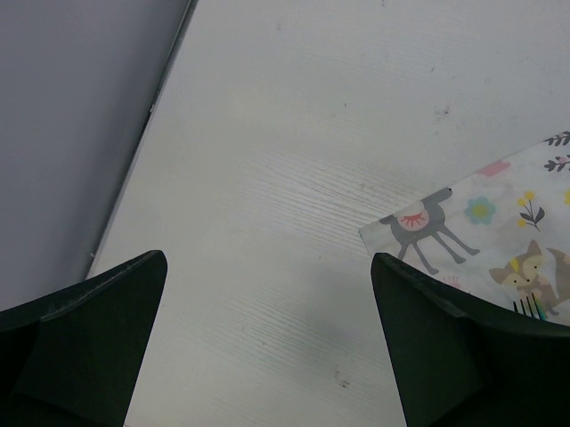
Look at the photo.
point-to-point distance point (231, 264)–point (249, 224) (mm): 44
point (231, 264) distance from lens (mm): 350
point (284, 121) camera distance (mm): 353
